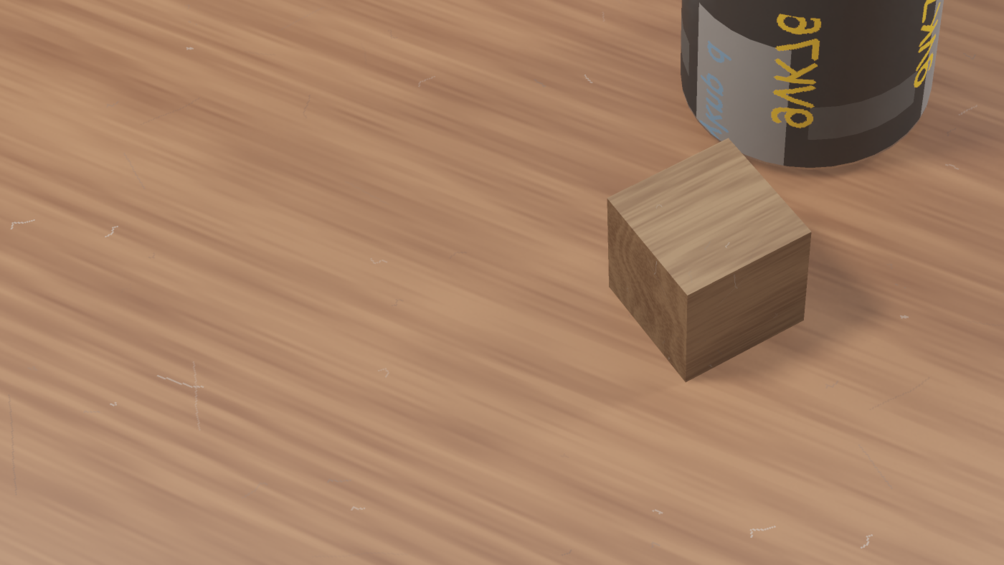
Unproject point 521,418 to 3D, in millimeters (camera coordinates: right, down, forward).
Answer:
(5, 37, 643)

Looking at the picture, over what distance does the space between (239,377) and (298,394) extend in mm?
18

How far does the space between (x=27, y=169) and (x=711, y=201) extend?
0.209 m

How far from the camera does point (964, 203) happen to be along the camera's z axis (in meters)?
0.681

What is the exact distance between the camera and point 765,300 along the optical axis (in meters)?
0.640

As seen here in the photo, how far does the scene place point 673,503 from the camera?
24.57 inches

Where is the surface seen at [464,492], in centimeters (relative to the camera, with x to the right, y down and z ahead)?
(-1.0, 5.5, 62.9)

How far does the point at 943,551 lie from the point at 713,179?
0.115 metres

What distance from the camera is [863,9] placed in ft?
2.086

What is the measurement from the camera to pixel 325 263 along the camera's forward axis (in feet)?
2.227

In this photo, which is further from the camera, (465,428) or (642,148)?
(642,148)

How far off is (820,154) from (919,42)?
0.043m

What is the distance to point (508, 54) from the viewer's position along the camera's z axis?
725mm

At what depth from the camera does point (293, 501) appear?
2.068 ft

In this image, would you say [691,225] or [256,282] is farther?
[256,282]

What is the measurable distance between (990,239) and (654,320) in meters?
0.102

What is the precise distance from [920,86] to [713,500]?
0.465 ft

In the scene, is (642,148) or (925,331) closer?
(925,331)

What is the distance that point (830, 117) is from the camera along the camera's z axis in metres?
0.669

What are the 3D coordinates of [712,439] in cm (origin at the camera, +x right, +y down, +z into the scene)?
(5.6, 4.2, 63.6)

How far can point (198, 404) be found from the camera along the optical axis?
0.651m
